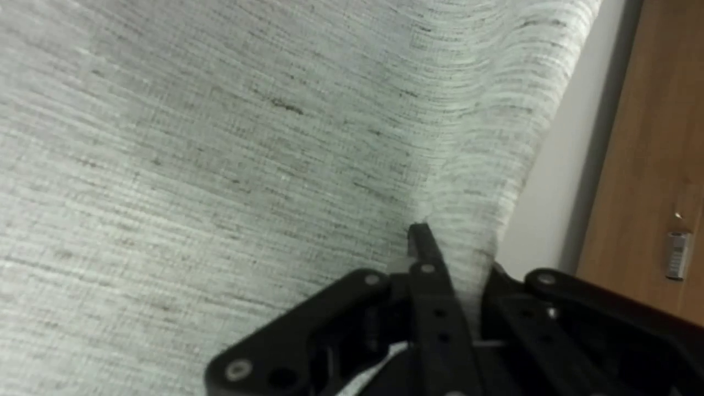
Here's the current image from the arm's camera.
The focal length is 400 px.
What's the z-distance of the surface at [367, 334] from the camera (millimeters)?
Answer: 121mm
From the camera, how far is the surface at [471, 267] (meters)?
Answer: 0.127m
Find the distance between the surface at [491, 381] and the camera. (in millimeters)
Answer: 84mm
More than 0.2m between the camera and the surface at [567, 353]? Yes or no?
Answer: No
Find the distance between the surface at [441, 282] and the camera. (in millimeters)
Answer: 118mm
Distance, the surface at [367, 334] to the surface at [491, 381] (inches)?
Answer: 1.7in
